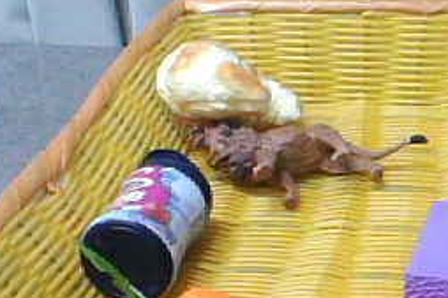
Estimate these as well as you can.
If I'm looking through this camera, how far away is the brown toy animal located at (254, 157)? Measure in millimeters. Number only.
496
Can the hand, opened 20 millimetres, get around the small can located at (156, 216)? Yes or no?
no
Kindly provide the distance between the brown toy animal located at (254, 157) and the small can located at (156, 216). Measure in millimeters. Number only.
108
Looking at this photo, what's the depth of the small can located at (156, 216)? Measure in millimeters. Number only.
408
